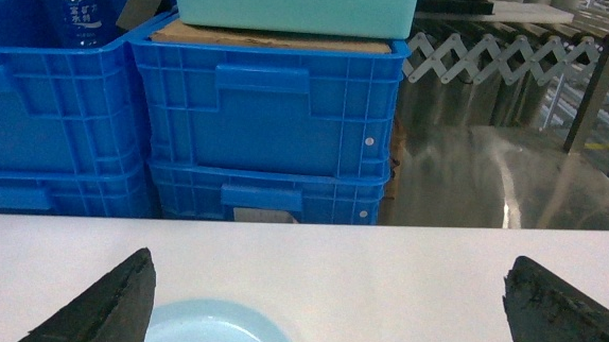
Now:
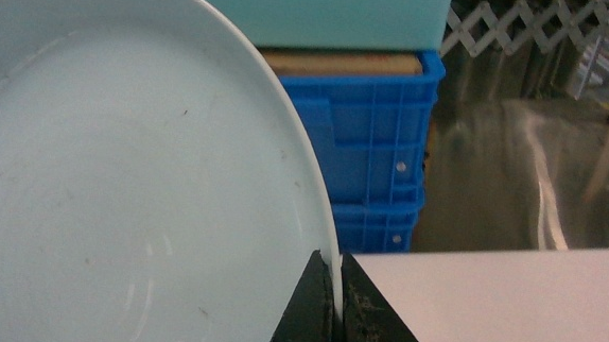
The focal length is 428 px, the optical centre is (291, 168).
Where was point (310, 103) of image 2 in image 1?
[291, 74]
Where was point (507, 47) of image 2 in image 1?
[476, 77]
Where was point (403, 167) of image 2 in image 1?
[371, 141]
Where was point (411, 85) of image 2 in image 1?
[380, 60]
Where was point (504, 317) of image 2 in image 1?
[458, 280]
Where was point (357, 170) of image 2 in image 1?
[329, 142]
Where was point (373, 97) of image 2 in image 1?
[347, 69]
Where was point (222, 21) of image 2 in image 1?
moved
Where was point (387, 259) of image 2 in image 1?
[353, 229]
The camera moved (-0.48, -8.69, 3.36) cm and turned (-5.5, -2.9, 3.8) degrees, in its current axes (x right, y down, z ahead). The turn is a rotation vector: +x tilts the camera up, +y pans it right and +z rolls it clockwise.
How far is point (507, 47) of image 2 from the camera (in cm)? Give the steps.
Same point in image 1: (476, 77)
Lens distortion: small
Without the rotation = (476, 77) rotated by (5.5, 2.9, -3.8) degrees = (500, 17)
Parallax in y = 17 - 47 = -30 px
Pixels from centre = 17 - 168 = -151 px
Depth = (focal length × move down - pixels from centre × move ahead) / parallax = (428 × (-8.69) - (-151) × 3.36) / (-30) = (-3719.32 - (-507.36)) / (-30) = -3211.96 / (-30) = 107.1 cm
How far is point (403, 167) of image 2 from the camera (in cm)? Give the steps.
Same point in image 1: (371, 141)
Lens distortion: small
Without the rotation = (371, 141) rotated by (5.5, 2.9, -3.8) degrees = (391, 93)
Parallax in y = 93 - 167 = -74 px
Pixels from centre = 93 - 168 = -75 px
Depth = (focal length × move down - pixels from centre × move ahead) / parallax = (428 × (-8.69) - (-75) × 3.36) / (-74) = (-3719.32 - (-252)) / (-74) = -3467.32 / (-74) = 46.9 cm
